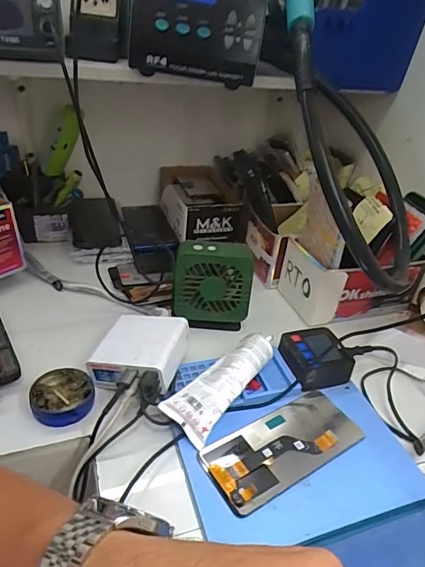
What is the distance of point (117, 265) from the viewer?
0.658 m

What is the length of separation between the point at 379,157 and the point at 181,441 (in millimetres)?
401

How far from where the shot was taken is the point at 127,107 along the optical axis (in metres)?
0.609

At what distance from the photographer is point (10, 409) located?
0.426 meters

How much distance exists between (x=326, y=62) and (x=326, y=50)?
15 mm

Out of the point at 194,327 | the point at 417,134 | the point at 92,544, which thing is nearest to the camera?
the point at 92,544

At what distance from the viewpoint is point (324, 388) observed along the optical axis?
0.487m

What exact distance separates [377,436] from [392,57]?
522mm

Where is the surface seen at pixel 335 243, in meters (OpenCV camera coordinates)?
(0.152, -0.049, 0.528)

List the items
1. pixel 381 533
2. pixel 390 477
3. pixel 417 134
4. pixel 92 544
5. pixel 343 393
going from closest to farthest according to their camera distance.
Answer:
1. pixel 92 544
2. pixel 381 533
3. pixel 390 477
4. pixel 343 393
5. pixel 417 134

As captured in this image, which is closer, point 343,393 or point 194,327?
point 343,393

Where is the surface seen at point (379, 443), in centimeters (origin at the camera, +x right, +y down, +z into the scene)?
(17.1, 16.3, 43.8)

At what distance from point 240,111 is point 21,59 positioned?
0.369 metres

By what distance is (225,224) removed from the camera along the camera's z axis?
68.1 centimetres

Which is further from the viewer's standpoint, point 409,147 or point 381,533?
point 409,147

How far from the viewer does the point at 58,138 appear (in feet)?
2.065

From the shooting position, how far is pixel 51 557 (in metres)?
0.197

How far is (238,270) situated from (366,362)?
19.8 centimetres

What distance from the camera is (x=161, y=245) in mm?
675

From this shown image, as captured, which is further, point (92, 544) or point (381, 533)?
point (381, 533)

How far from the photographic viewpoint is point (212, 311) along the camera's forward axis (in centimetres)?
54.2

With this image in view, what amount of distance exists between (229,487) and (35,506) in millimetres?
192

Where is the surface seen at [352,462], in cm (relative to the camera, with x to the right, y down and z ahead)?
(13.4, 17.1, 41.0)
